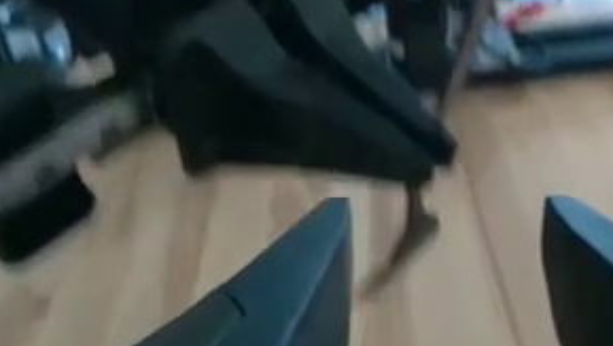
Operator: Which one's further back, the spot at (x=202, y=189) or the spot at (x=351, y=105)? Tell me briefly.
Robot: The spot at (x=202, y=189), I'd say.
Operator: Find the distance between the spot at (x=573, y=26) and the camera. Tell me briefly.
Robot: Roughly 62.5 cm.
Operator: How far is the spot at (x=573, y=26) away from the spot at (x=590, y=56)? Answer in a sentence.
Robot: They're about 5.8 cm apart.
